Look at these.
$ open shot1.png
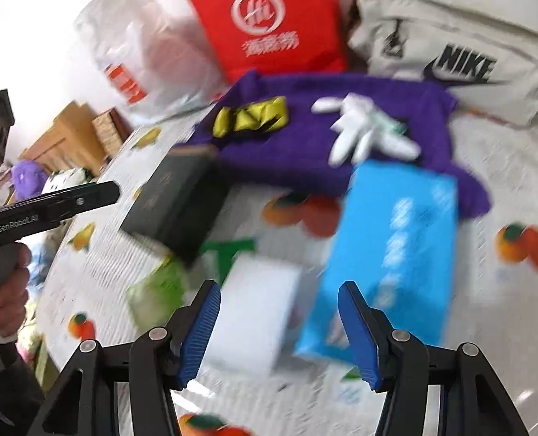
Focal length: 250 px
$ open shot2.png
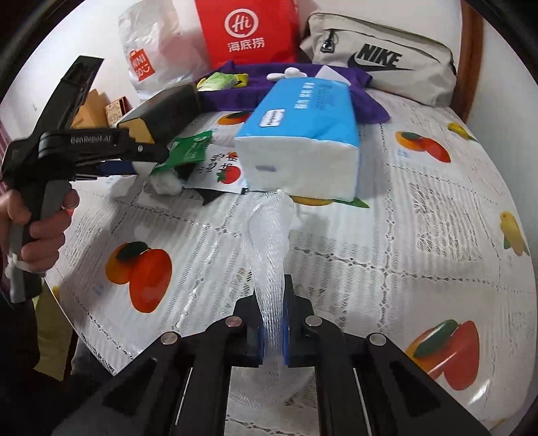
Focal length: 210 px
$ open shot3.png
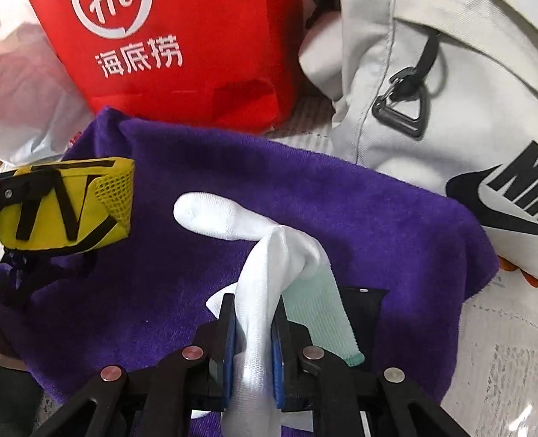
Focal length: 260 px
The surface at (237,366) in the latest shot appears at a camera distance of 8.0 centimeters.
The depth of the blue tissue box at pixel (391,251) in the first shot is 14.4 centimeters.
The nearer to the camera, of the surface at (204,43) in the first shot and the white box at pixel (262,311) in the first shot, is the white box at pixel (262,311) in the first shot.
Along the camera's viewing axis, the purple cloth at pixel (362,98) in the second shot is 21.5 centimeters out.
